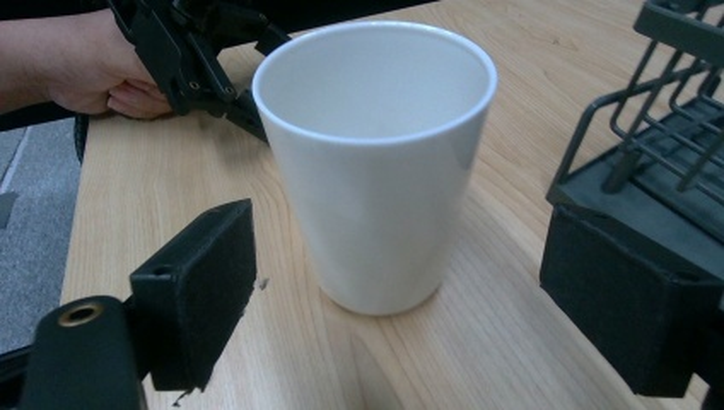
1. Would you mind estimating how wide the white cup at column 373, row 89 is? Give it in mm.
approximately 63 millimetres
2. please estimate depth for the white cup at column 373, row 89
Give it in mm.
approximately 150 millimetres
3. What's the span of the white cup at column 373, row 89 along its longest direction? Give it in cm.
approximately 11.1 centimetres
